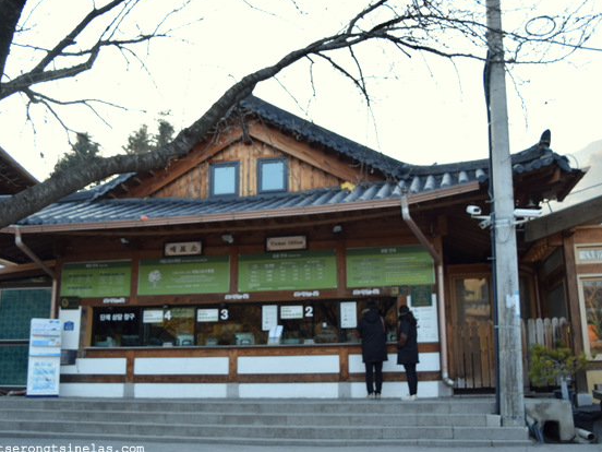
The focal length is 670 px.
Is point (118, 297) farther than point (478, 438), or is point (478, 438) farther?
point (118, 297)

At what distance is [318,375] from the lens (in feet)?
39.1

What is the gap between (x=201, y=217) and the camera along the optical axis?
38.5ft

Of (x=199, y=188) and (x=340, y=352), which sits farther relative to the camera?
(x=199, y=188)

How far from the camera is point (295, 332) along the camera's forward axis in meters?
12.6

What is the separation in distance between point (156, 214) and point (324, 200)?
11.0 ft

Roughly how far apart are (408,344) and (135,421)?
4.50m

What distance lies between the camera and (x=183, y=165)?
50.0 feet

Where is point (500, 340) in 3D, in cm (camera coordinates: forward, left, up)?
(893, -264, -151)

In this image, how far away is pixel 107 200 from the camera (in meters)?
15.6

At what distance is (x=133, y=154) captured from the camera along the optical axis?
20.8ft

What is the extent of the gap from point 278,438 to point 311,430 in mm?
478

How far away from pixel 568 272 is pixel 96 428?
7973 millimetres

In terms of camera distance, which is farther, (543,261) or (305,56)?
(543,261)

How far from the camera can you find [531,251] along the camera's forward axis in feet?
46.6

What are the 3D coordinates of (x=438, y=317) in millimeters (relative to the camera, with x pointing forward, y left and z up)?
(11667, -2394, -1581)

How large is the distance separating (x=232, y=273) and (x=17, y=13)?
7873 mm

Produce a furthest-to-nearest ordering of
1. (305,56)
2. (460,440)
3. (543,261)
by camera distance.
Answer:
(543,261) > (460,440) > (305,56)

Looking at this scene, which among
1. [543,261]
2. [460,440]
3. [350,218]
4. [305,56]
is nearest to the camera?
[305,56]

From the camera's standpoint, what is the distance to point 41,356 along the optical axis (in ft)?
41.9

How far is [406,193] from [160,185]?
22.3ft

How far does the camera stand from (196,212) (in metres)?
12.8

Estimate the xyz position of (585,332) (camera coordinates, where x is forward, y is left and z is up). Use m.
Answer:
(10.90, -4.60, -1.72)
